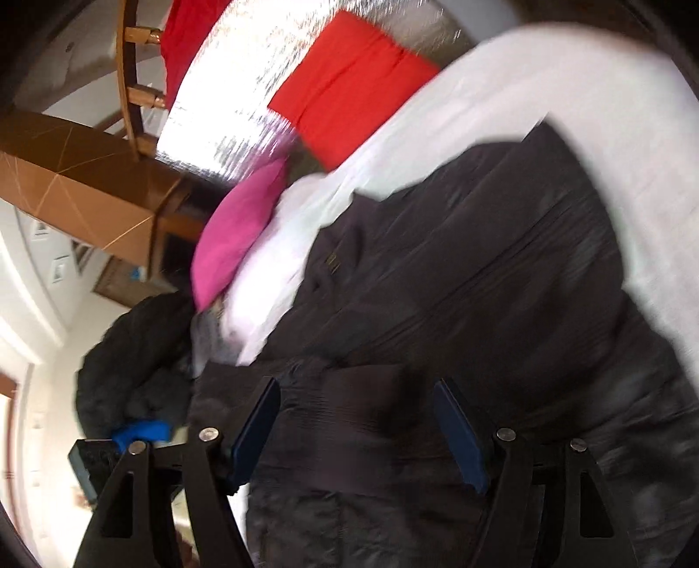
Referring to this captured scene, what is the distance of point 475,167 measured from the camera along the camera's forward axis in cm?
17.2

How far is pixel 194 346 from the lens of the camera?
0.722m

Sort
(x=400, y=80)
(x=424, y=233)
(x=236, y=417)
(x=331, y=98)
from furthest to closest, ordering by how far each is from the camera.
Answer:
1. (x=331, y=98)
2. (x=400, y=80)
3. (x=424, y=233)
4. (x=236, y=417)

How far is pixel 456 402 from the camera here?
3.55 inches

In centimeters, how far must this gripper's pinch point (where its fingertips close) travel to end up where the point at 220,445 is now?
7.5

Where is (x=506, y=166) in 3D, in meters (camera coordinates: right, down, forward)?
(0.093, -0.085, 0.129)

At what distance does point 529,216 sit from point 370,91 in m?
0.551

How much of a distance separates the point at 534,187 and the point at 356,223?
9.34 inches

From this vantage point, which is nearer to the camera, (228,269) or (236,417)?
(236,417)

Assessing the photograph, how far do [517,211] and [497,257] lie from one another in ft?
0.096

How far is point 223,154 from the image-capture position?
0.751 meters

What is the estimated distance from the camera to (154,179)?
0.752 metres

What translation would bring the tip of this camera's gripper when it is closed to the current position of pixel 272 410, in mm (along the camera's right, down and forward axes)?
(-34, 5, -30)

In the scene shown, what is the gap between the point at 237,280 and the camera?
660 mm

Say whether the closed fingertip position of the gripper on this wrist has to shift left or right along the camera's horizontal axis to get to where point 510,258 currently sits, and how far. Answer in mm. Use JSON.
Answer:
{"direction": "right", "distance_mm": 83}

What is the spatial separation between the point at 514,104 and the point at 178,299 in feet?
3.247

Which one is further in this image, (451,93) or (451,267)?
(451,93)

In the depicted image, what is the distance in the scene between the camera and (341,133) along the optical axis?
534 mm

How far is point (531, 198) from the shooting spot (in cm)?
11.3

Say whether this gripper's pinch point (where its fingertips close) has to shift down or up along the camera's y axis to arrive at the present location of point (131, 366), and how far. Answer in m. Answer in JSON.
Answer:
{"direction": "down", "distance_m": 0.150}

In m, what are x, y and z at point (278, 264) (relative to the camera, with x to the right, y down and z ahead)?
(-0.158, -0.088, 0.552)

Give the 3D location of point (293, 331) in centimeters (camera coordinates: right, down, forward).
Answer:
(-8.4, 3.6, 37.0)

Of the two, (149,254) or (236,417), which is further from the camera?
(149,254)

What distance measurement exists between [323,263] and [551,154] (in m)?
0.293

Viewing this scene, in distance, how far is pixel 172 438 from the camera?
63.9cm

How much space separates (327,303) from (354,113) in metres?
0.471

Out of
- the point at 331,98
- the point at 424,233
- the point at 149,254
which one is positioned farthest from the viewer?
the point at 149,254
